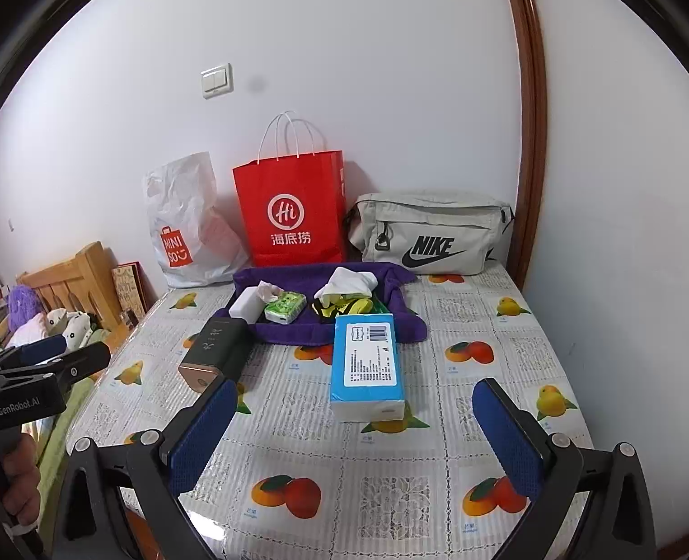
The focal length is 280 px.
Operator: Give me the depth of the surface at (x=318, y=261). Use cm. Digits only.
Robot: 65.6
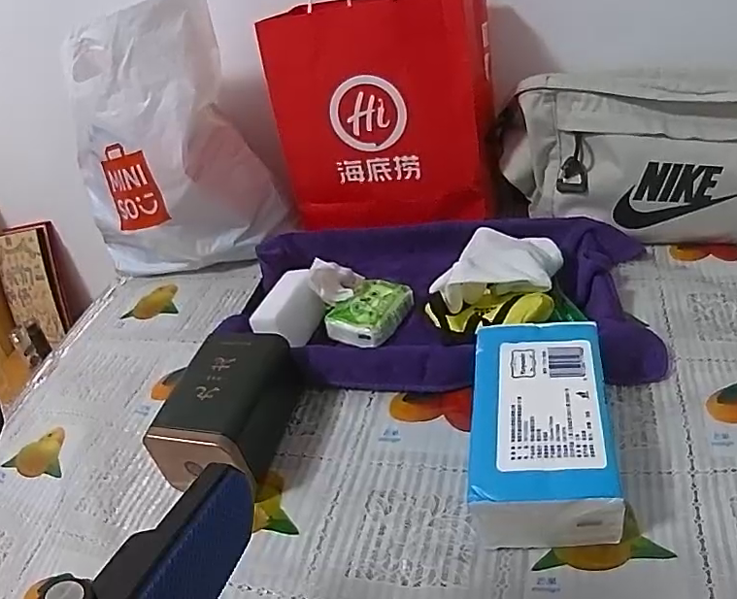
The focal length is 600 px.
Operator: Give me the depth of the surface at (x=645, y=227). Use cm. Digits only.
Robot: 57.3
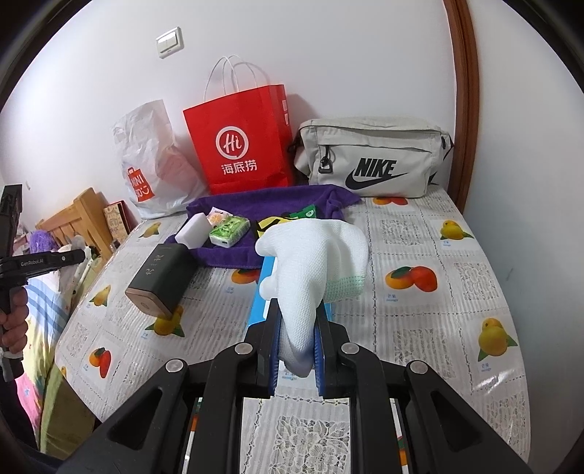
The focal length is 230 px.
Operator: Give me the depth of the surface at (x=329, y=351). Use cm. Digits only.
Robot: 7.5
